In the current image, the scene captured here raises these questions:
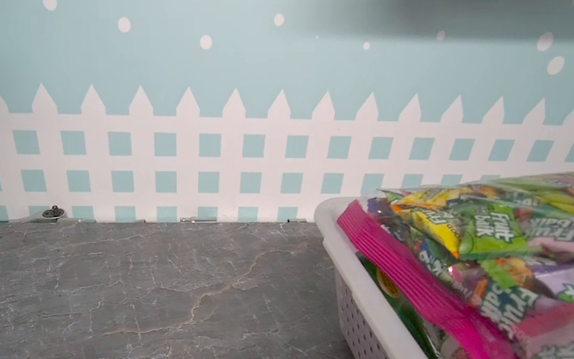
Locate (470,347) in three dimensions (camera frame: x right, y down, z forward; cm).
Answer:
(8.0, 7.3, 17.8)

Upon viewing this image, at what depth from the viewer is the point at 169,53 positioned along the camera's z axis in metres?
0.428

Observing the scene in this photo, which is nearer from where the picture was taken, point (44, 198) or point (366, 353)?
point (366, 353)

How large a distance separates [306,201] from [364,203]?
0.284m

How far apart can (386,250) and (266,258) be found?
198mm

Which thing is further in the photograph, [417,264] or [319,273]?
[319,273]

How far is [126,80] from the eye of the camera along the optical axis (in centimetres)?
42.2

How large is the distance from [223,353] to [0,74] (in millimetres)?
396

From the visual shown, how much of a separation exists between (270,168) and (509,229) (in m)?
0.338

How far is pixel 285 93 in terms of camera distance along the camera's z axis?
19.14 inches

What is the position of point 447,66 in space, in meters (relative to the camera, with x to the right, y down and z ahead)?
(0.195, -0.130, 0.537)

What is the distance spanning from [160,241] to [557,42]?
558 mm

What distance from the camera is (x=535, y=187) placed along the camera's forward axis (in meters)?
0.249

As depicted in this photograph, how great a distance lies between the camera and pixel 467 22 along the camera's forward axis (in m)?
0.523

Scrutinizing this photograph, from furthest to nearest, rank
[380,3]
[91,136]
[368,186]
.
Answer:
1. [368,186]
2. [380,3]
3. [91,136]

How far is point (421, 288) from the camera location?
8.55 inches

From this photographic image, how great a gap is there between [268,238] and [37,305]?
27.1 cm

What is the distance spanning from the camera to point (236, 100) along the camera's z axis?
1.544 ft

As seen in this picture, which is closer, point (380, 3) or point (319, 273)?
point (319, 273)

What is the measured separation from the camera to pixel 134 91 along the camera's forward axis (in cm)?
42.8

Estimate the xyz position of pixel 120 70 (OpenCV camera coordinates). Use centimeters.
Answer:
(-20.3, -12.4, 41.6)

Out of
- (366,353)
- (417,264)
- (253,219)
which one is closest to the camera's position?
(417,264)

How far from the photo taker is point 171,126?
45.5 cm
